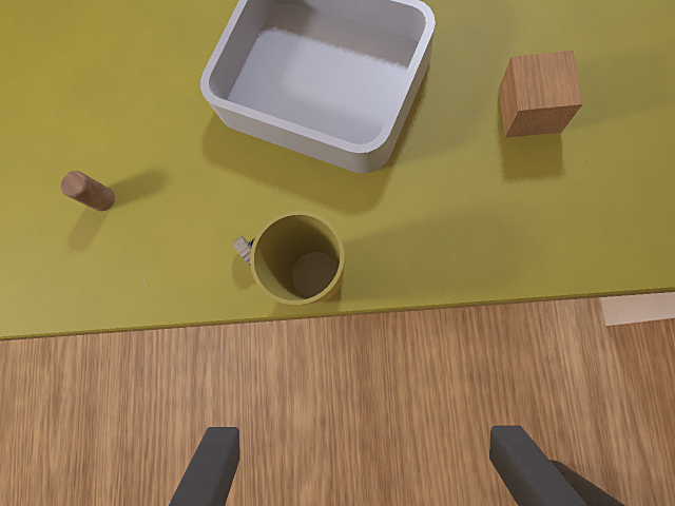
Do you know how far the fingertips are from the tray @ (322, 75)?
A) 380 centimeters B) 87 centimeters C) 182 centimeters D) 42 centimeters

D) 42 centimeters

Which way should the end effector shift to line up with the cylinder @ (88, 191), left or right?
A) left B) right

A) left

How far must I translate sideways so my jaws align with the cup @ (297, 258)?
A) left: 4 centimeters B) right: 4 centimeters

A) left: 4 centimeters

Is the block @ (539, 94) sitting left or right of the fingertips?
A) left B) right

B) right

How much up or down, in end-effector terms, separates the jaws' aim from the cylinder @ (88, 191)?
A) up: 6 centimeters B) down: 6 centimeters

A) up: 6 centimeters

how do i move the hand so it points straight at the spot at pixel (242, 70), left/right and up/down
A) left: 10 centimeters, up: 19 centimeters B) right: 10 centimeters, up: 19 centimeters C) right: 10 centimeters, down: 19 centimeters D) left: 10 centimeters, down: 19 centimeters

A) left: 10 centimeters, up: 19 centimeters

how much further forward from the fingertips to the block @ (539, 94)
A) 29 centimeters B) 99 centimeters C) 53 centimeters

A) 29 centimeters

